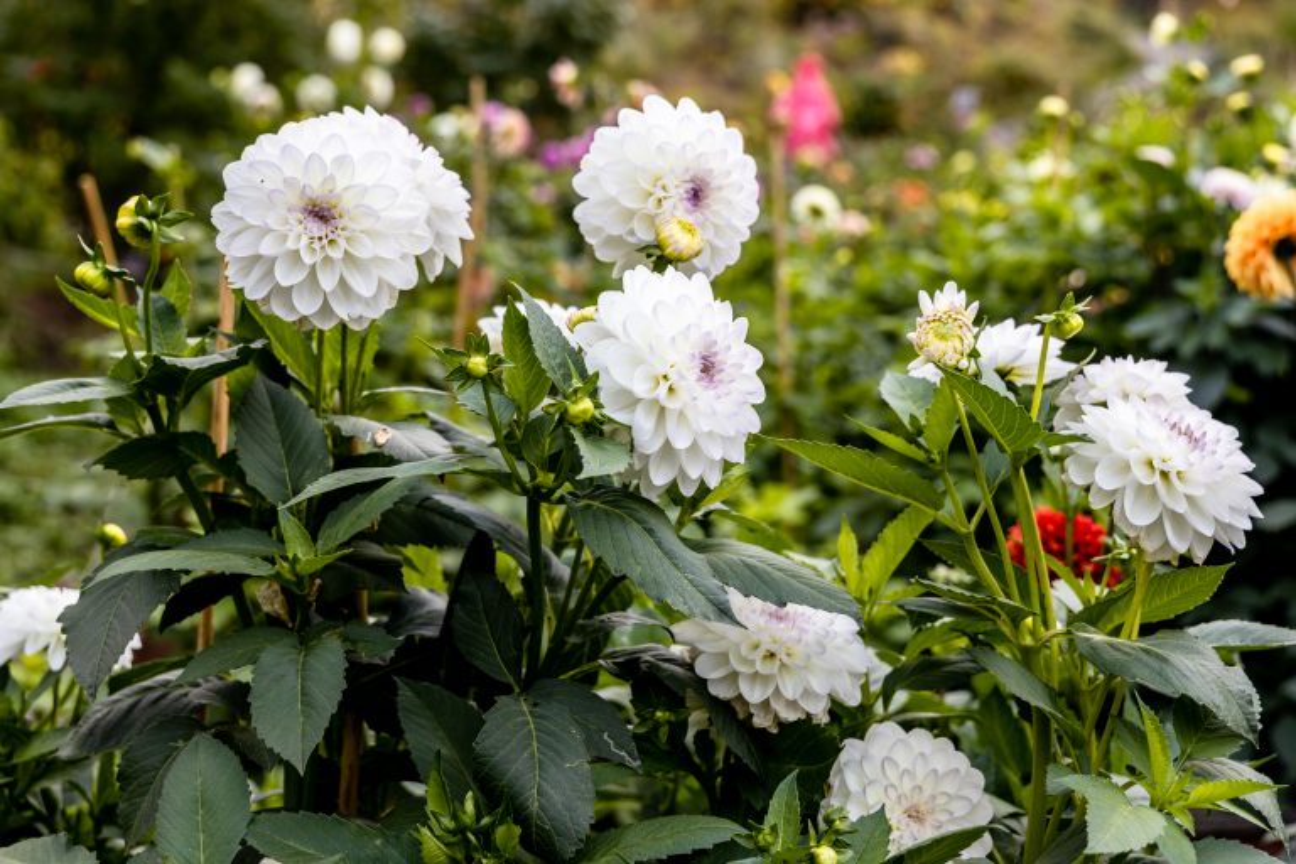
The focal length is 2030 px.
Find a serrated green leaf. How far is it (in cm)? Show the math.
Pixel: (1177, 672)
Edges: (1072, 628), (1258, 706)
Span in pixels = √((1258 − 1072)² + (706 − 628)²) = 202 px
True span ≈ 8.5 cm
Depth = focal length × true span ÷ span in pixels = 2030 × 8.5 ÷ 202 = 85.4 cm
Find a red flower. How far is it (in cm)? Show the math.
Pixel: (1058, 544)
Edges: (1011, 527), (1119, 569)
Span in pixels = √((1119 − 1011)² + (569 − 527)²) = 116 px
True span ≈ 6.1 cm
Depth = focal length × true span ÷ span in pixels = 2030 × 6.1 ÷ 116 = 106.8 cm
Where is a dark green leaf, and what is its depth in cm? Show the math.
Pixel: (866, 471)
Edges: (768, 439), (944, 502)
Span in pixels = √((944 − 768)² + (502 − 439)²) = 187 px
True span ≈ 8.2 cm
Depth = focal length × true span ÷ span in pixels = 2030 × 8.2 ÷ 187 = 89.0 cm
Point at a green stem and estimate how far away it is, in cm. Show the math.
Pixel: (534, 584)
Edges: (486, 402), (534, 675)
Span in pixels = √((534 − 486)² + (675 − 402)²) = 277 px
True span ≈ 12.5 cm
Depth = focal length × true span ÷ span in pixels = 2030 × 12.5 ÷ 277 = 91.6 cm
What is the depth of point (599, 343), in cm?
85.5
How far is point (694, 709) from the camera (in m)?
0.959
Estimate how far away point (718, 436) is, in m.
0.851
